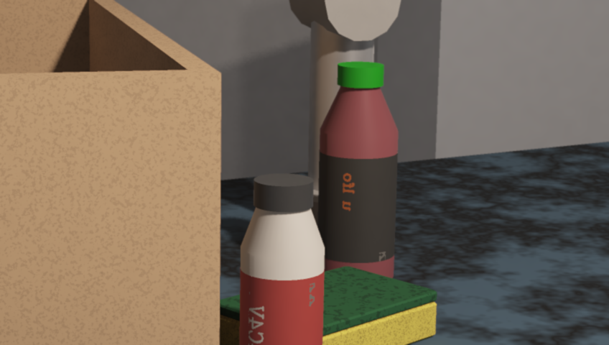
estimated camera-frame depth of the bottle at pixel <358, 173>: 94.0 cm
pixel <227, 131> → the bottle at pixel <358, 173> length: 302.5 cm
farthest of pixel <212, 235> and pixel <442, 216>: Pixel <442, 216>
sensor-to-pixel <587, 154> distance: 139.4 cm
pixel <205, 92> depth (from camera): 70.3 cm
